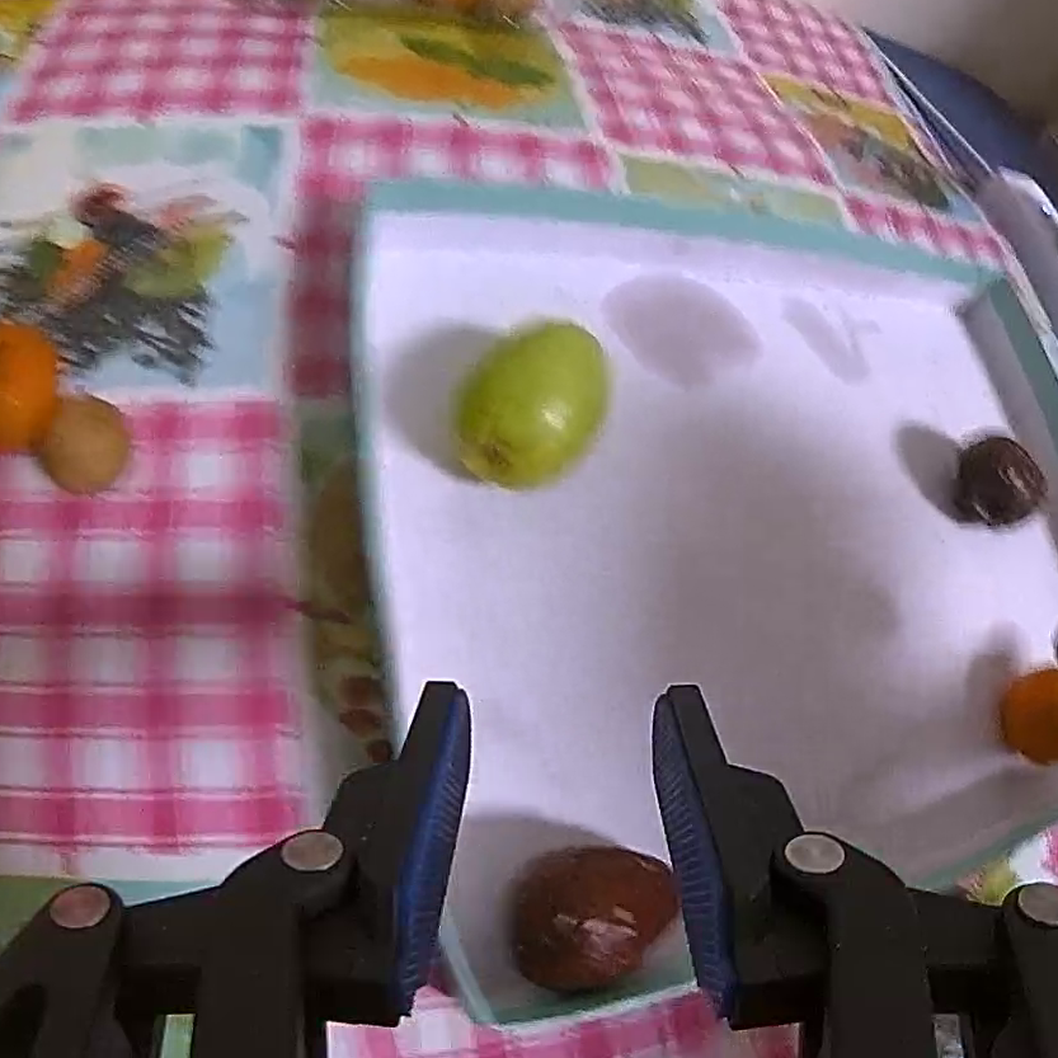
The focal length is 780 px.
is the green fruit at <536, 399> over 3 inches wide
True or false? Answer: false
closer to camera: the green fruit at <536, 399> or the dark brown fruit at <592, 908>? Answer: the dark brown fruit
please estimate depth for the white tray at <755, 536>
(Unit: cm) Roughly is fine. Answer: approximately 24 centimeters
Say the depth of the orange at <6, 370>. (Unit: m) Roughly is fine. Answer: approximately 0.16 meters
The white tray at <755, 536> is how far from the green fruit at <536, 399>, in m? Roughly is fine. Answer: approximately 0.09 meters
